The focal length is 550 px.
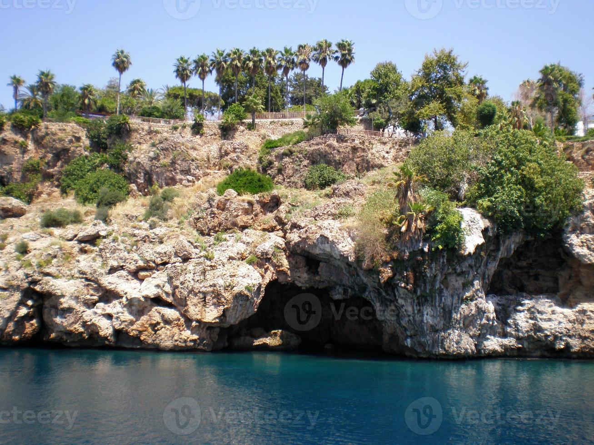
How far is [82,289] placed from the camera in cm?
3662

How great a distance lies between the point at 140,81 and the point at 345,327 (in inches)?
1718

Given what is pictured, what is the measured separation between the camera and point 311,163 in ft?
150

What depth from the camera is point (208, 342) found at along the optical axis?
120ft

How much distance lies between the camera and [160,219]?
134 feet

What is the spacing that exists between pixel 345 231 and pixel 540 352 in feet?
48.4

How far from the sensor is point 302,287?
3878 cm

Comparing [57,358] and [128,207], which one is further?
[128,207]

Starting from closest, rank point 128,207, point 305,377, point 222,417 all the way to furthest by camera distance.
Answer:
point 222,417
point 305,377
point 128,207

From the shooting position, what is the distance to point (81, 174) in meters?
50.2

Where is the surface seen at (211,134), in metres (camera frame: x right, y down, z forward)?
(-8.13, -8.36, 52.19)

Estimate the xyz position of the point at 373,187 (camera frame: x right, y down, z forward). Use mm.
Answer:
(5464, -2520, 39469)

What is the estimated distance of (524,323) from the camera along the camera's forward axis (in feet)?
115

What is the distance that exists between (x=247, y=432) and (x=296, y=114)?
125 feet

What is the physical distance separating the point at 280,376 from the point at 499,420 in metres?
11.8

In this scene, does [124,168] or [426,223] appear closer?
[426,223]

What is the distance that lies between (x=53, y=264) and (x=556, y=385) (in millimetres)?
31690

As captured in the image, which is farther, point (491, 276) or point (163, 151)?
point (163, 151)

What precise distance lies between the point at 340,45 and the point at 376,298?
1303 inches

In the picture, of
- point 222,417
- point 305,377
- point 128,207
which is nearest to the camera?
point 222,417

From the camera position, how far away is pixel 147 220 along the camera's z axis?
41156 millimetres

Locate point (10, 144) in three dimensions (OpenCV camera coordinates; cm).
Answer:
(-2716, -744, 5231)

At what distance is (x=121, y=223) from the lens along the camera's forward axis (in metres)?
41.0
